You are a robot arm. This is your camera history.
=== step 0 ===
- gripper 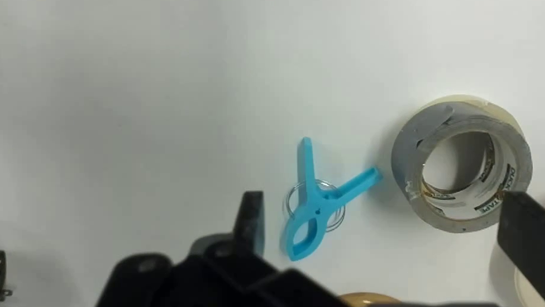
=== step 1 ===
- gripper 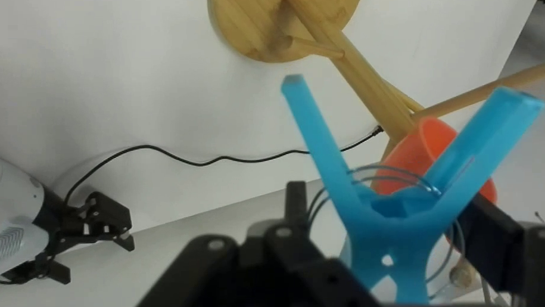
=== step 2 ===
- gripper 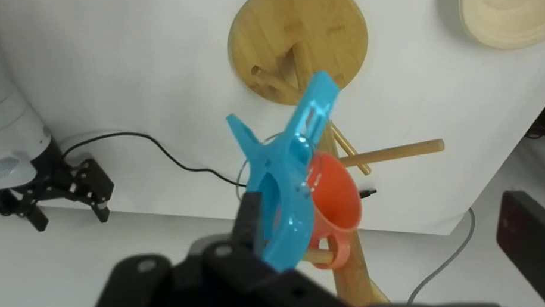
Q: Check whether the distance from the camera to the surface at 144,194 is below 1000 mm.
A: Yep.
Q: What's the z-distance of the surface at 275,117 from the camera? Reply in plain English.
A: I'd estimate 590 mm.
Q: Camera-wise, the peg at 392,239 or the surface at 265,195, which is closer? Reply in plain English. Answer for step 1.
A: Closer: the peg at 392,239
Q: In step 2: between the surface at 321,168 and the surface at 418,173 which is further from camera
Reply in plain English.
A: The surface at 418,173, by depth.
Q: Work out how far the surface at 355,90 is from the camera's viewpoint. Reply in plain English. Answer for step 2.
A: Looks like 568 mm.
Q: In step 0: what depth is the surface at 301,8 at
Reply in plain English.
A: I'd say 378 mm.
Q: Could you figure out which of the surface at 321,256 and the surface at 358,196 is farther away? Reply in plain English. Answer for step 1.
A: The surface at 358,196 sits farther back.
